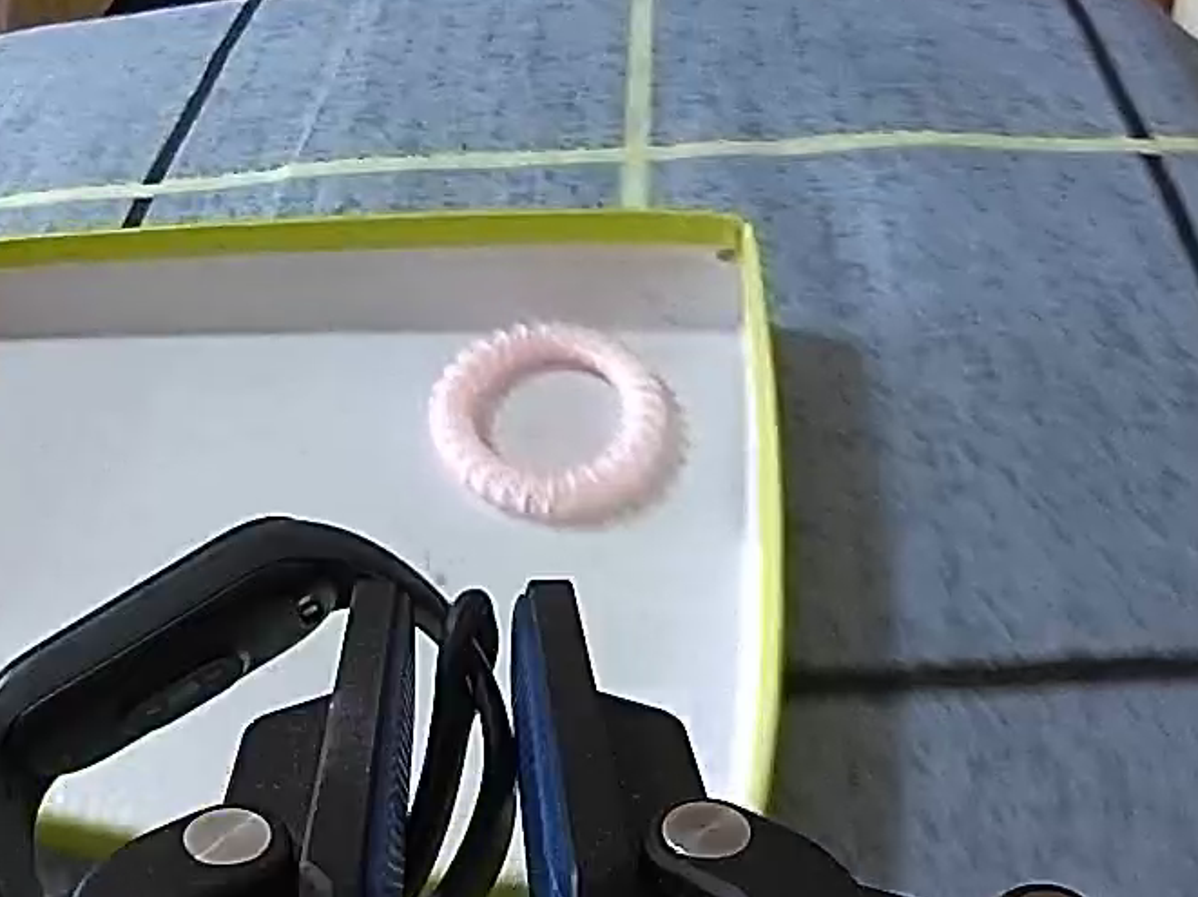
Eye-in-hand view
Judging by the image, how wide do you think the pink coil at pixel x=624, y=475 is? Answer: Somewhere near 5.4 centimetres.
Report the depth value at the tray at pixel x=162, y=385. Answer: I'd say 28.1 centimetres.
